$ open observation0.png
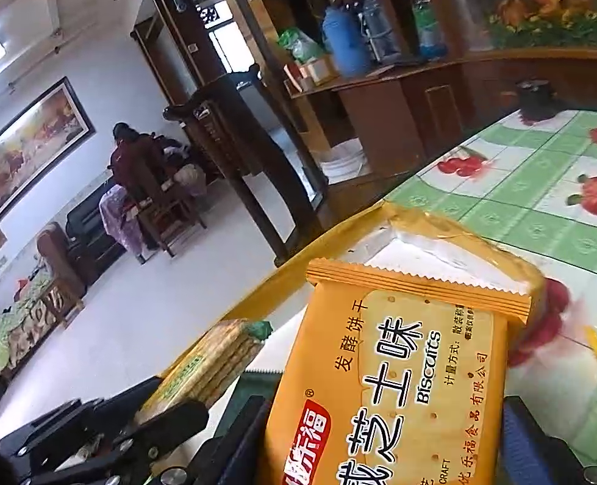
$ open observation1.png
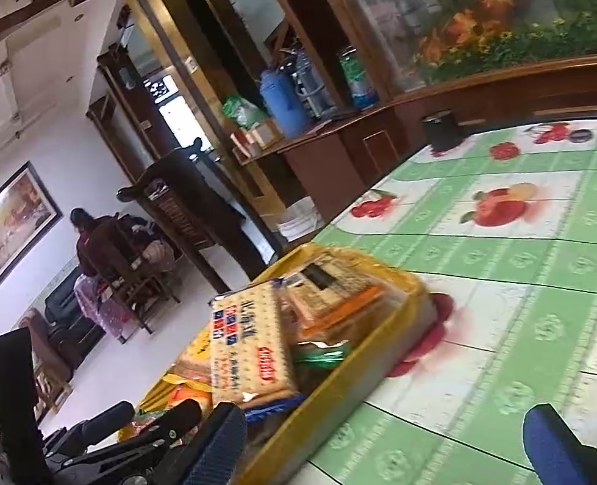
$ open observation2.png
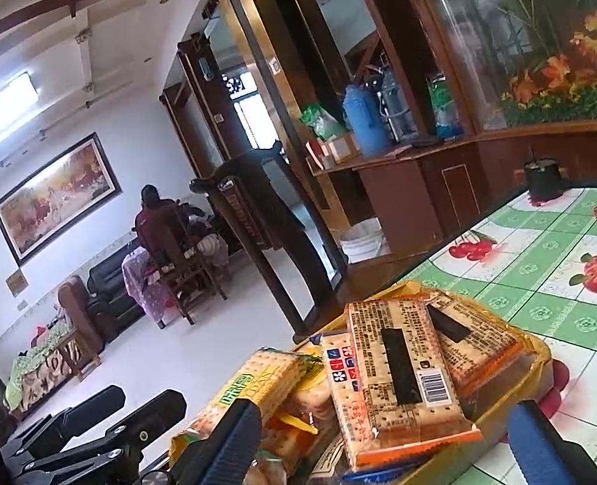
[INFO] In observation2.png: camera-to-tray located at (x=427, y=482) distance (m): 0.17
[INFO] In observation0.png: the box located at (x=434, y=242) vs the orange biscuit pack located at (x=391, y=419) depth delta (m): 0.22
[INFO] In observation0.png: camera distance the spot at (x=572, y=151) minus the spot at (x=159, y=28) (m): -3.55
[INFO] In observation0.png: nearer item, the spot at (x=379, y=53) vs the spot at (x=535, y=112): spot at (x=535, y=112)
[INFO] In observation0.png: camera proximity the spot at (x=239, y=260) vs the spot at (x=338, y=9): spot at (x=338, y=9)
